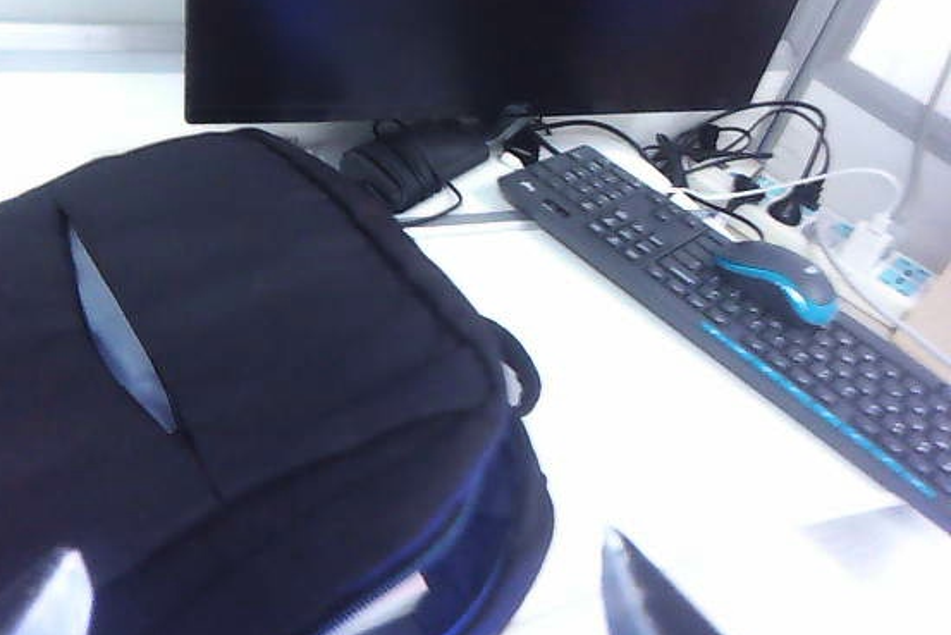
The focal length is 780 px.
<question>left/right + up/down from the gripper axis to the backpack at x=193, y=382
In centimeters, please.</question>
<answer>left: 8.4 cm / down: 12.7 cm</answer>
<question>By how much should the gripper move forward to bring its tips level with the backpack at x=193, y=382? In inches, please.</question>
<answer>7.5 in</answer>
